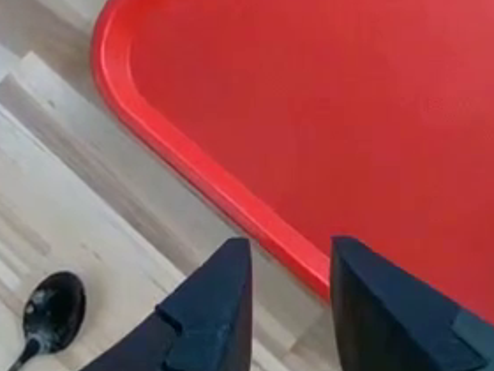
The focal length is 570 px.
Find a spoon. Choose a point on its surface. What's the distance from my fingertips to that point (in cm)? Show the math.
Where the fingertips would meet: pixel (295, 260), depth ≈ 10.9 cm
Spoon: pixel (57, 302), depth ≈ 36.6 cm
Ahead = object depth - fingertip depth = 36.6 - 10.9 = 25.7 cm
Right of the fingertips ≈ -12.8 cm
Down from the fingertips ≈ 7.1 cm
Distance = √(ahead² + right² + down²) = √(25.7² + (-12.8)² + 7.1²) = 29.6 cm
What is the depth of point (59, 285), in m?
0.37
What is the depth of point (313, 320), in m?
0.38
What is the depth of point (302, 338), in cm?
37.7
